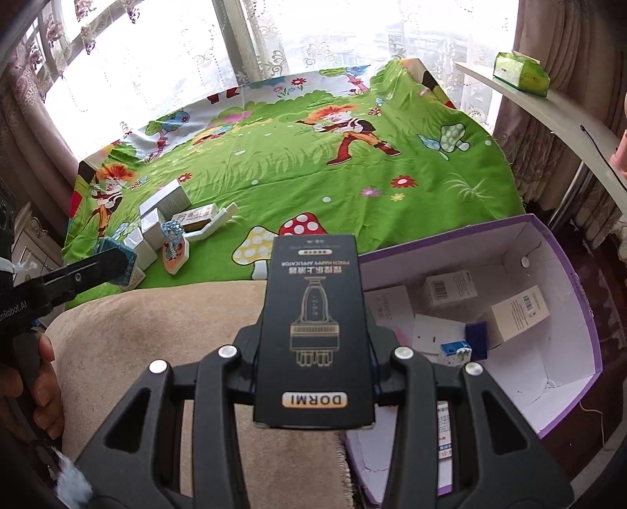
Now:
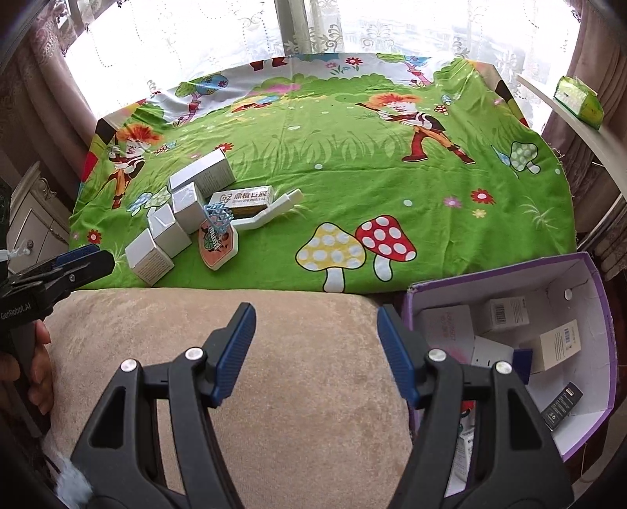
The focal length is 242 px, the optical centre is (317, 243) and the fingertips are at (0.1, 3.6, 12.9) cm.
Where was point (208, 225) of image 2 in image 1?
[168, 240]
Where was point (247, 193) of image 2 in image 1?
[196, 212]
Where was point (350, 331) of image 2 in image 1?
[259, 303]
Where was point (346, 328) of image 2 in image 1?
[257, 301]
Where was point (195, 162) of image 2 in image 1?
[158, 191]
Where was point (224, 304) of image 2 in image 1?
[175, 296]
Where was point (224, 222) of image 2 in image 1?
[178, 235]
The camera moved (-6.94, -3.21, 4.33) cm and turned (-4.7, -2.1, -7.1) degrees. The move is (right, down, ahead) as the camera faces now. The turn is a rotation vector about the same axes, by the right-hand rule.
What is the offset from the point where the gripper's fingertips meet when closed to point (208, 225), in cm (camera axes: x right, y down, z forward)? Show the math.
Match in image 1: (168, 240)
Lens distortion: too large to triangulate
Depth by eye ≈ 25.2 cm
Right of the camera ≈ -12.2 cm
Down from the camera ≈ -2.1 cm
Offset = (right, down, depth) - fingertips = (-12.2, -2.1, 25.2) - (0.1, 3.6, 12.9) = (-12.3, -5.7, 12.3) cm
Between the fingers? no
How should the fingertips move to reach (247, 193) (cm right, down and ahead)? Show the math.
Match in image 1: (196, 212)
Lens distortion: too large to triangulate
Depth by eye ≈ 26.7 cm
Right of the camera ≈ -8.1 cm
Down from the camera ≈ -5.8 cm
Offset = (right, down, depth) - fingertips = (-8.1, -5.8, 26.7) - (0.1, 3.6, 12.9) = (-8.2, -9.4, 13.8) cm
Between the fingers? no
